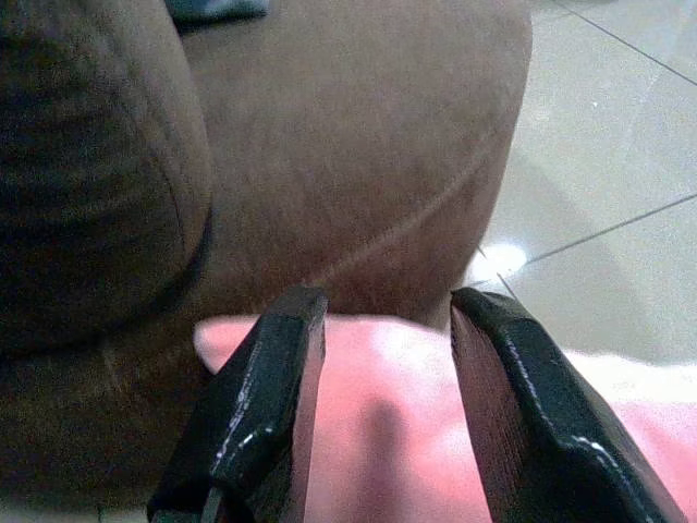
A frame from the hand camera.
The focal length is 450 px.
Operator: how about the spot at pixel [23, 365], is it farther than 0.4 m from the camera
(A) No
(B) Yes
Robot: A
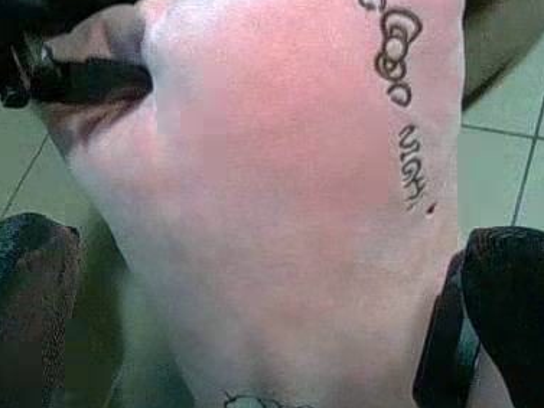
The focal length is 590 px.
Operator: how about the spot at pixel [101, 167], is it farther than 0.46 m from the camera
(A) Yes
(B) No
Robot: B
